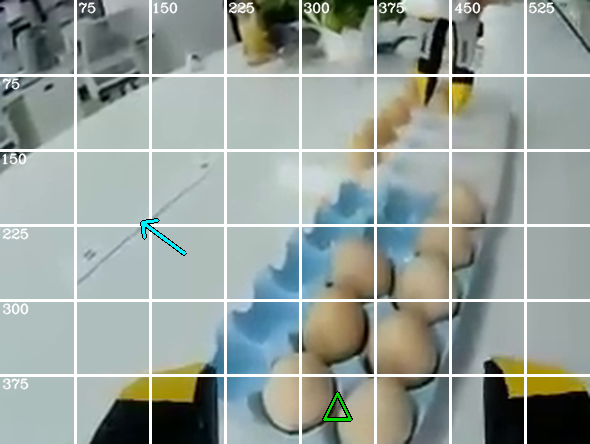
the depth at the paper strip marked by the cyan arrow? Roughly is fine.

I'd estimate 43 cm.

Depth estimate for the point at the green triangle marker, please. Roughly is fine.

19 cm.

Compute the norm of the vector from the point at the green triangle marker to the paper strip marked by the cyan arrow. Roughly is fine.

Best guess: 33 cm.

